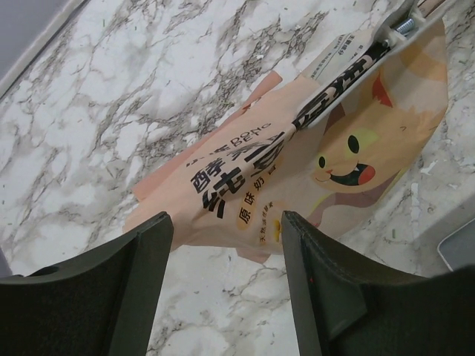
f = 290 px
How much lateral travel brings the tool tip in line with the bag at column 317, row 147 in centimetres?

right by 6.1

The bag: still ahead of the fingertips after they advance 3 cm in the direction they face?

yes

